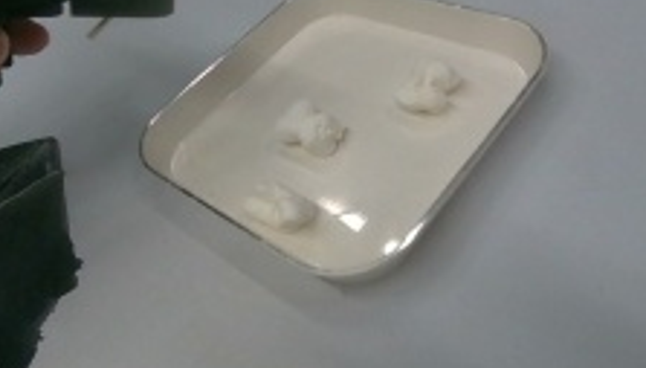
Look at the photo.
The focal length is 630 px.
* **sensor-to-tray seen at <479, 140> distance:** 0.260 meters.
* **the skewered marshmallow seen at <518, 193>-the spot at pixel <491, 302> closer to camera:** Not found.
